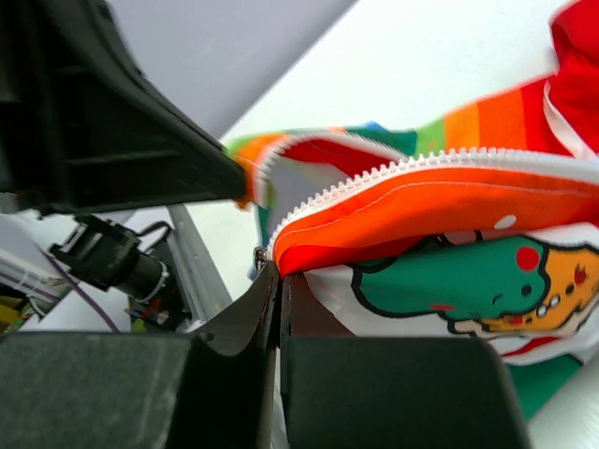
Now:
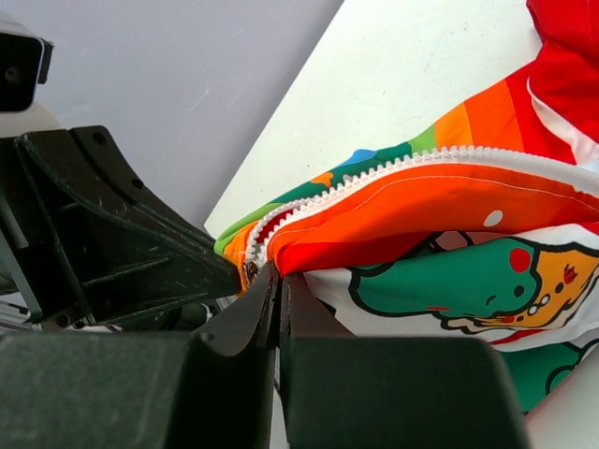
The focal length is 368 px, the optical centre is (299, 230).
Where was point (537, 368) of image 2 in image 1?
hidden
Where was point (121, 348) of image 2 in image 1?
on the gripper
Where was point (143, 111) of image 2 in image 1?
[136, 51]
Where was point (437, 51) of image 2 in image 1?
[449, 59]
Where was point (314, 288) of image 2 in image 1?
moved
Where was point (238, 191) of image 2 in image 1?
hidden
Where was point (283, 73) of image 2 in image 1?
[289, 49]
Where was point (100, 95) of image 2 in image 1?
hidden
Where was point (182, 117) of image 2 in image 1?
[176, 67]
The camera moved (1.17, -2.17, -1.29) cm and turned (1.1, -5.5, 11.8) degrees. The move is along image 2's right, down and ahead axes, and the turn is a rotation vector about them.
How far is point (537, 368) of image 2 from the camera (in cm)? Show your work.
In image 1: hidden, so can't triangulate
Estimated depth: about 22.4 cm
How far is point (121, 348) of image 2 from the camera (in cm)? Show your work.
In image 1: it moves with the camera, so can't triangulate
Estimated depth: about 3.3 cm
